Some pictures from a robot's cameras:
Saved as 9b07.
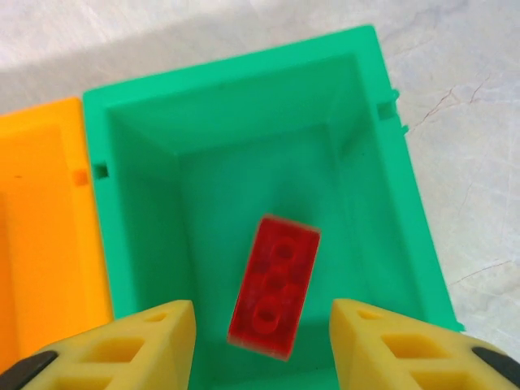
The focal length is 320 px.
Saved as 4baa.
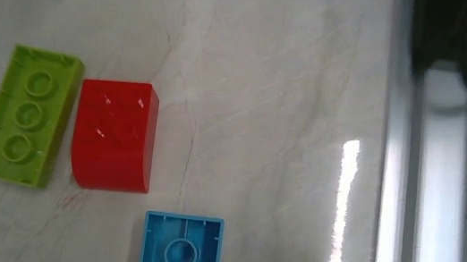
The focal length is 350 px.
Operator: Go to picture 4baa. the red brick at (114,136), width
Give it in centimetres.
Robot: approx. 3.4 centimeters
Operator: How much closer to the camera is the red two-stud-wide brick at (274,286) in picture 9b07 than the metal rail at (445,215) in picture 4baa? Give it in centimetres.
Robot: 2.4 centimeters
